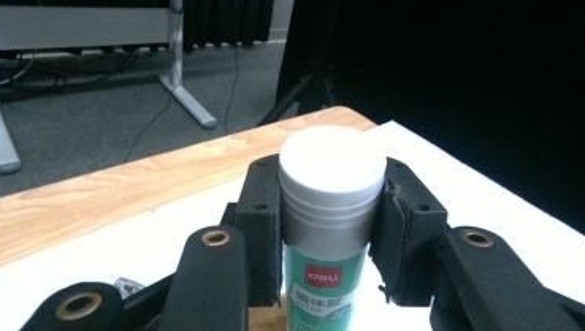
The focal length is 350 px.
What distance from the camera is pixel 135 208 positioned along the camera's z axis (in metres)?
0.33

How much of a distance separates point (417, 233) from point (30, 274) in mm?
272

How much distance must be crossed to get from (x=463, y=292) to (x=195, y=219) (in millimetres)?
275

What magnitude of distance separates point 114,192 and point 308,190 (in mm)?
315

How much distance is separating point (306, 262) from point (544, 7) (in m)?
0.99

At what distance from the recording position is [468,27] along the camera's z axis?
0.94 metres

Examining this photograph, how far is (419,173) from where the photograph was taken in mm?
447

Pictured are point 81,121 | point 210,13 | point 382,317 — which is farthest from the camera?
point 210,13

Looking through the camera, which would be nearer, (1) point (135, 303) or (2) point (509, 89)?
(1) point (135, 303)

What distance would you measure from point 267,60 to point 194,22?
0.51 meters

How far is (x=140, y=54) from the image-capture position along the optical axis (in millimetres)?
2026

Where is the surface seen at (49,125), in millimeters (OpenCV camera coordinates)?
(-956, -156, 1353)

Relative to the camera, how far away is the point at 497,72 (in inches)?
35.55

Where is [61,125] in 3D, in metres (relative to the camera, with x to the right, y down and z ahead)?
(-0.923, -0.158, 1.368)

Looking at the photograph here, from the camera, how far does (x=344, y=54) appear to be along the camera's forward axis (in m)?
1.33

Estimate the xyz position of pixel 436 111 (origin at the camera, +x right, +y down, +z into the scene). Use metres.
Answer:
(0.446, -0.166, 1.064)

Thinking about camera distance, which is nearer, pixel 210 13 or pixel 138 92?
pixel 138 92

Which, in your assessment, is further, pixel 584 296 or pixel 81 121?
pixel 81 121

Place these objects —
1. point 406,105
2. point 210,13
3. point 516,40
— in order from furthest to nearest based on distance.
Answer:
1. point 210,13
2. point 406,105
3. point 516,40

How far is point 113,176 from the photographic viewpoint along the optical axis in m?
0.36

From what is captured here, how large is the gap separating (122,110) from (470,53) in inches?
54.47

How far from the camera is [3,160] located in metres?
1.11

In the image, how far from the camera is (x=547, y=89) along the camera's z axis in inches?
32.37
